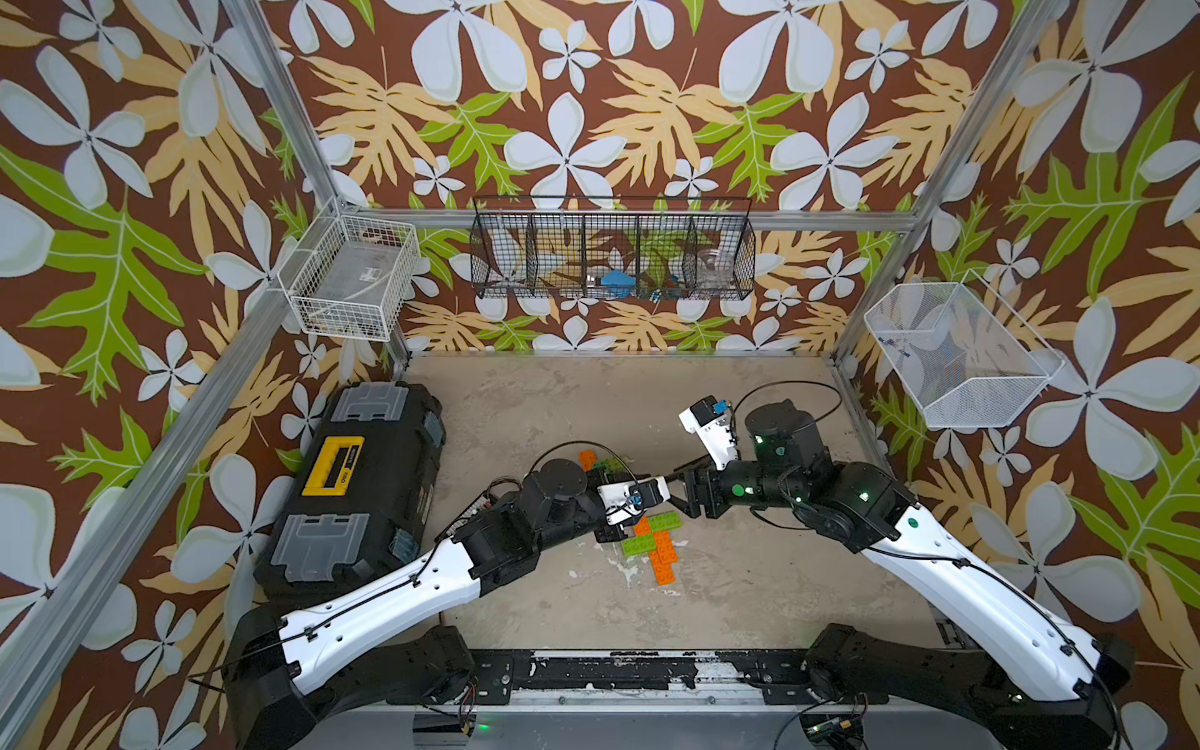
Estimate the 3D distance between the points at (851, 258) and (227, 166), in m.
1.194
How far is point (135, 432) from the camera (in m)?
0.535
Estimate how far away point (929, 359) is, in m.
0.936
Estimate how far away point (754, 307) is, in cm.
116.1
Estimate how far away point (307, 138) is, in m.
0.822
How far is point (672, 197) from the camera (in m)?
0.933
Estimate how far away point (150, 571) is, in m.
0.559
